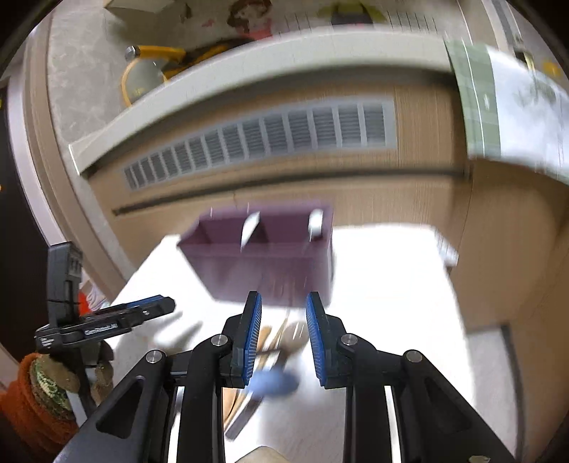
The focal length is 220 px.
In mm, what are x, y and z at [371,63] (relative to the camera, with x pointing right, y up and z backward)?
(117, 235, -200)

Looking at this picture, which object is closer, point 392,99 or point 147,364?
point 147,364

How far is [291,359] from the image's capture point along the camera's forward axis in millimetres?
215

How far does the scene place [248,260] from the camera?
0.226 m

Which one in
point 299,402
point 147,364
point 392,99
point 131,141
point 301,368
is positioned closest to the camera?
point 147,364

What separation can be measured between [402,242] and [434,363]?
0.205m

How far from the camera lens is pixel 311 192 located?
0.358 m

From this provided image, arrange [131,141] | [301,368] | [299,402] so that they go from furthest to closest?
[131,141] > [301,368] > [299,402]

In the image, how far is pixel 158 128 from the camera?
33.4cm

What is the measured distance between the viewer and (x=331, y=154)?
310 millimetres

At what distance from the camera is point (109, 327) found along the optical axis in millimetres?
140

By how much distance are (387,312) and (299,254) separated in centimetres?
13.4

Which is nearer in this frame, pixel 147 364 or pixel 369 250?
pixel 147 364

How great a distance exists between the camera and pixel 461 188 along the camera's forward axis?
0.904ft

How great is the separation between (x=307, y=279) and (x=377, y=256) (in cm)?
14.6

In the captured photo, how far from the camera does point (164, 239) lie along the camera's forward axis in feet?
1.636

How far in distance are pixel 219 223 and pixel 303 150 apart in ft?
0.551

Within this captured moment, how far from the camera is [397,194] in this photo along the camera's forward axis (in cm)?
32.0

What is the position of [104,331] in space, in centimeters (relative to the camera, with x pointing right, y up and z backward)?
(-16.1, -8.0, -13.6)

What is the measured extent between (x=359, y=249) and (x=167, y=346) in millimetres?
324

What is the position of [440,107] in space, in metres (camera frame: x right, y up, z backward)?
(0.233, 0.200, -0.214)

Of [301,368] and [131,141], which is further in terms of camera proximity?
[131,141]

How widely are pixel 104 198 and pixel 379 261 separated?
0.724 metres
